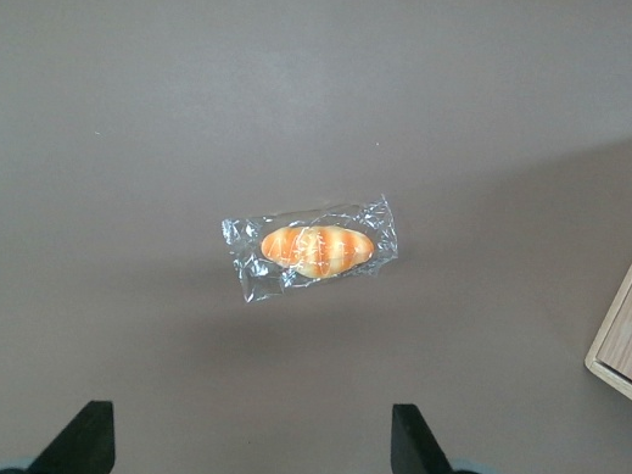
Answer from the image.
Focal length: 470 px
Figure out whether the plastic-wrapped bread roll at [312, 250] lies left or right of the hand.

right

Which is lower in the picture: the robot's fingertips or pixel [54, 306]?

the robot's fingertips

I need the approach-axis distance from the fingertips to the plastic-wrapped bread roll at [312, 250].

about 38.1 centimeters

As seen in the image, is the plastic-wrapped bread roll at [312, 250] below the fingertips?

no

